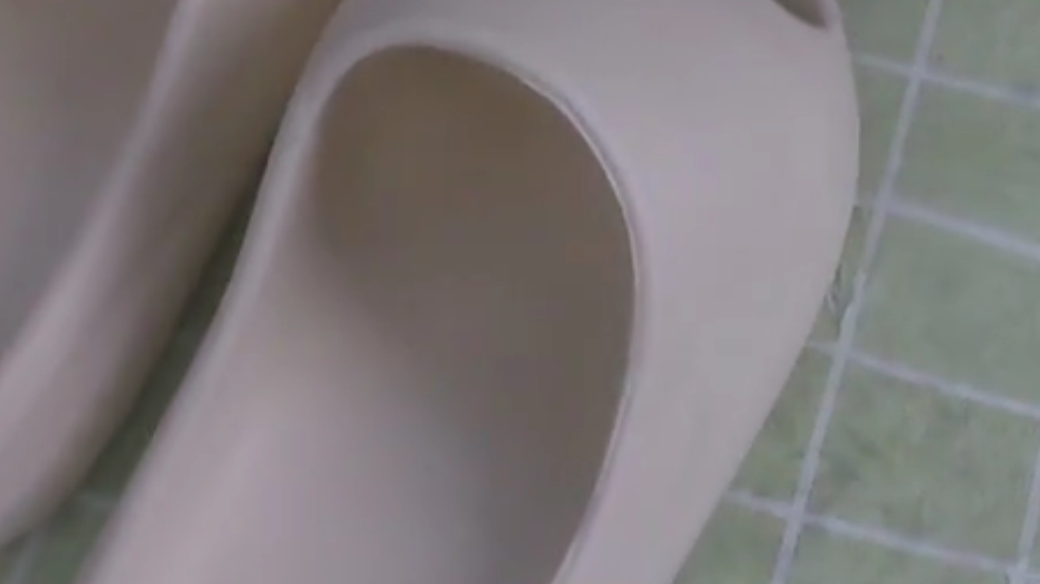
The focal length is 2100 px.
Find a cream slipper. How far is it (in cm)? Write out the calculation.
Pixel: (557, 184)
Endpoints: (217, 317), (696, 530)
Span in pixels = √((696 − 217)² + (530 − 317)²) = 524 px
Physical span ≈ 10.2 cm
Distance = focal length × physical span ÷ span in pixels = 2100 × 10.2 ÷ 524 = 40.9 cm
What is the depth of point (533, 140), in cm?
45.4
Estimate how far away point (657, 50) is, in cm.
40.8
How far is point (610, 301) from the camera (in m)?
0.438
